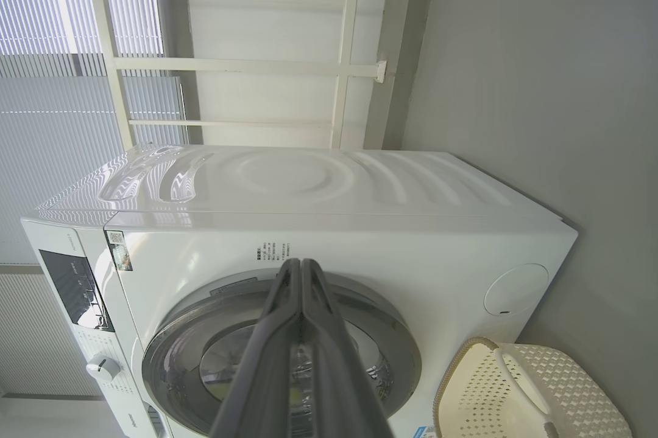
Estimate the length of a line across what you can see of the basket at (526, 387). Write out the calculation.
Physical span ≈ 22.4 cm
Edge pixels: (439, 387), (599, 387)
Span in the image = 599 − 439 = 160 px
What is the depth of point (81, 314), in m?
0.451
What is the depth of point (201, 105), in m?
1.047
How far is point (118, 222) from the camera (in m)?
0.379
